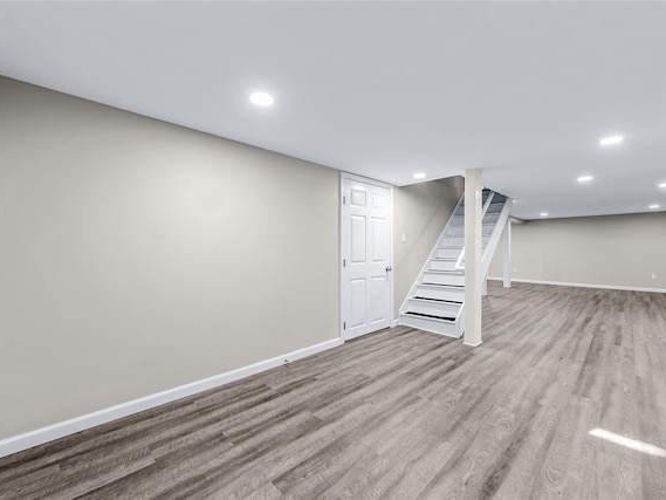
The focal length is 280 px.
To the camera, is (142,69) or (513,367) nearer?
(142,69)

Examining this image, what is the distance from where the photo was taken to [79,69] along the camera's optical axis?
1.73 meters

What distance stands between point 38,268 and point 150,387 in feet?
3.80

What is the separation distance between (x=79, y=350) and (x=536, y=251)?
38.7ft

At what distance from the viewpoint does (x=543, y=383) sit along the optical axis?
8.69ft

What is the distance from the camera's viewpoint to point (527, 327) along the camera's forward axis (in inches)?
176

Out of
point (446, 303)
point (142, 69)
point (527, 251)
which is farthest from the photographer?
point (527, 251)

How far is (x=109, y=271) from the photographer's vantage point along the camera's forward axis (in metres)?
2.16

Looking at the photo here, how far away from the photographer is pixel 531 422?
206 cm

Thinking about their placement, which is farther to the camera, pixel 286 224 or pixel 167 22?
pixel 286 224

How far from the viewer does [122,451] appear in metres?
1.87

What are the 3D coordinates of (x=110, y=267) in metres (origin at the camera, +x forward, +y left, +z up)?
(2.16, 1.64, -0.13)

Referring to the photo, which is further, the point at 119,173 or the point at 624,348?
the point at 624,348

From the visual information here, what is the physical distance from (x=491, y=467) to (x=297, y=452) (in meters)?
1.18

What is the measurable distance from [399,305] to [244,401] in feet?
9.75

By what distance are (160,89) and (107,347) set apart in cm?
187

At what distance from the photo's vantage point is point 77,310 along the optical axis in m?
2.05

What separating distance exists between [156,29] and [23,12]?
1.77 ft

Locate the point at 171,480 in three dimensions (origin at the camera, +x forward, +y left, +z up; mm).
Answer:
(1638, 906, -1303)

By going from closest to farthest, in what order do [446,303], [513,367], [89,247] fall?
[89,247] < [513,367] < [446,303]

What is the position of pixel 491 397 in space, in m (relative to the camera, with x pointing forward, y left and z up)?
(2.42, -1.39, -1.29)

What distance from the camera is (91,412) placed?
2.10 meters

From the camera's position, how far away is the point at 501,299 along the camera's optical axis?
689cm
